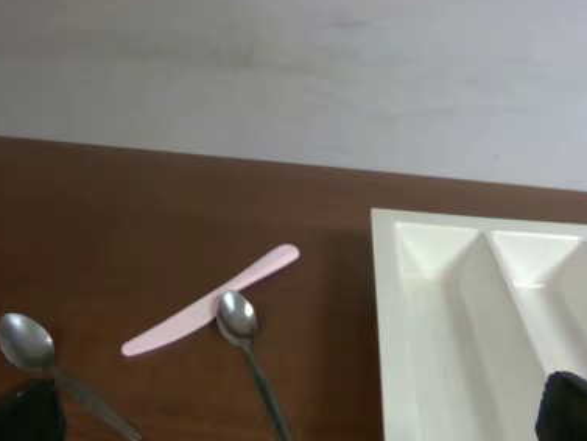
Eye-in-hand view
pixel (355,169) distance to camera - 621 mm
pixel (97,237) distance to camera - 466 mm
pixel (154,276) distance to camera - 415 mm
pixel (340,158) distance to camera - 618 mm
pixel (134,89) distance to camera - 621 mm
pixel (537,170) distance to camera - 586 mm
pixel (310,141) depth value - 614 mm
dist pixel (154,276) to pixel (537,170) - 448 mm
